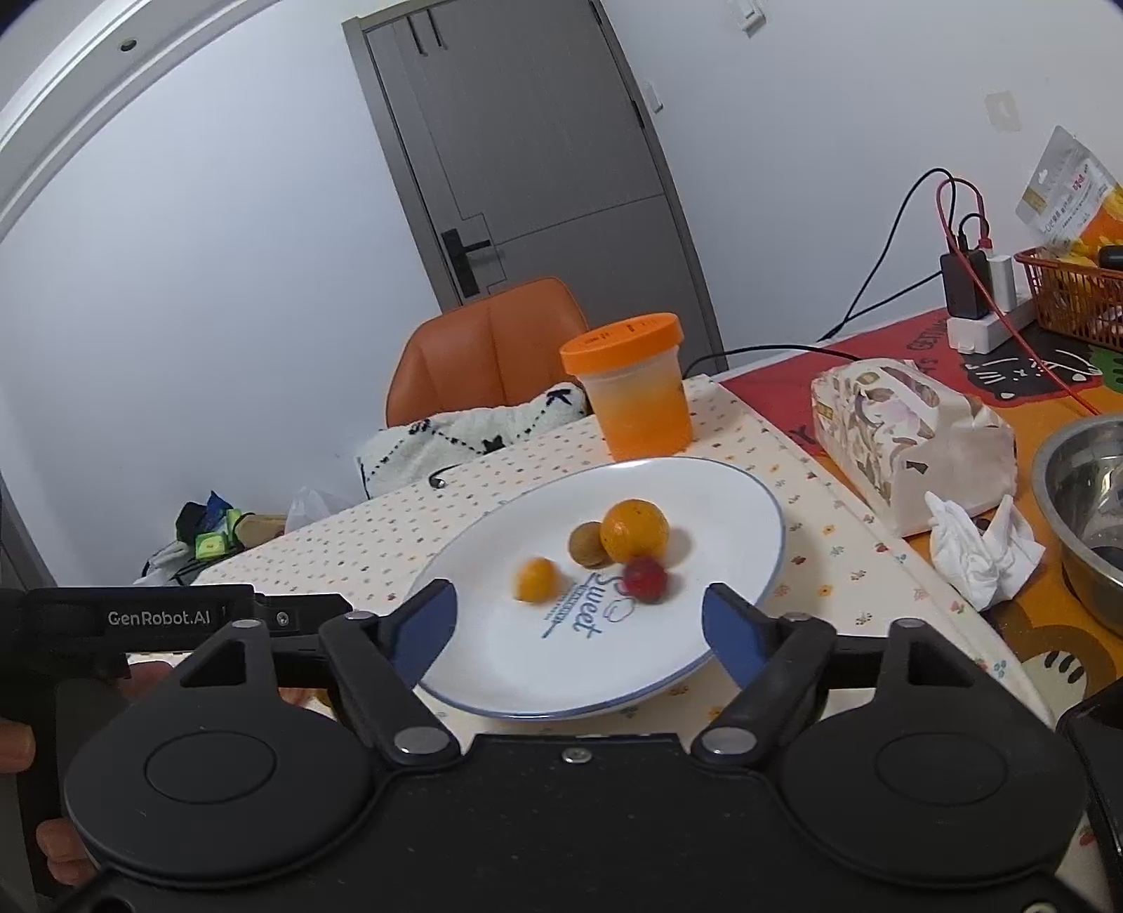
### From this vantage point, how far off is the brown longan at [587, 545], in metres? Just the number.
0.302

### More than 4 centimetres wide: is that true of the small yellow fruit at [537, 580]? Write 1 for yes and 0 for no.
0

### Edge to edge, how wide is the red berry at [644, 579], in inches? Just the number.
0.9

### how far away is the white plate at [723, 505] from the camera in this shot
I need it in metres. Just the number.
0.282

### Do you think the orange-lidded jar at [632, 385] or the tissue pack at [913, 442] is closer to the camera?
tissue pack

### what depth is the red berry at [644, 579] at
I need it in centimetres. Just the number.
25.6

